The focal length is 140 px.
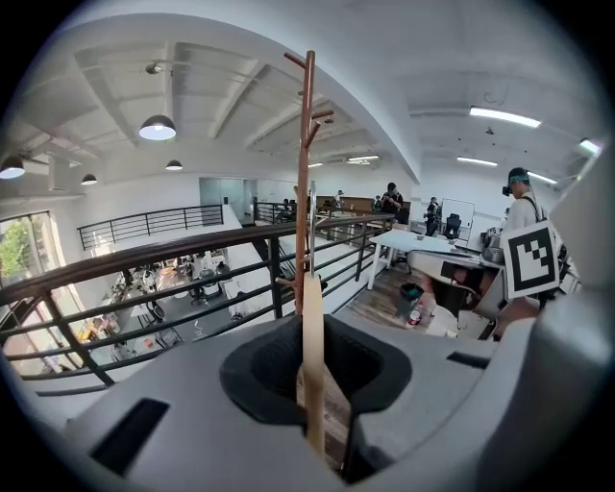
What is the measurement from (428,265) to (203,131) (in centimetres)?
626.9

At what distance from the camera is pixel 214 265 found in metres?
5.511

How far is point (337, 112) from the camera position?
114.82 inches

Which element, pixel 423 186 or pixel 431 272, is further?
pixel 423 186

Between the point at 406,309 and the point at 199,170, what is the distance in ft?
22.595

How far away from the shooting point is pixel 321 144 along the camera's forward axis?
4.962m

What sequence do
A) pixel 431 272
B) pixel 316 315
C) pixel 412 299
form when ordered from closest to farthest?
pixel 316 315 → pixel 431 272 → pixel 412 299

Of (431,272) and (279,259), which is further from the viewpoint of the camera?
(279,259)

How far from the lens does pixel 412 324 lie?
3.989 feet

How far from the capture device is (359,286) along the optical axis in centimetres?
188.2

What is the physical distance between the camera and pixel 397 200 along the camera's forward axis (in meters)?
3.249

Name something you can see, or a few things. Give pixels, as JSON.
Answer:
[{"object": "hanger", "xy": [313, 345]}]

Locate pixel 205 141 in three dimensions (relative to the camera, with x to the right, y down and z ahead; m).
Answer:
(-3.838, -3.838, 4.026)

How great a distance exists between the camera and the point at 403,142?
7.098 ft

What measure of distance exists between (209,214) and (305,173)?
243.01 inches

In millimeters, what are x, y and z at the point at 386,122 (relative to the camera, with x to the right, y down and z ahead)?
(1114, -1740, 1542)

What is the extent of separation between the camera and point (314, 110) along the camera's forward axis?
2.869 metres

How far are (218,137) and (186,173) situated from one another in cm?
181.0
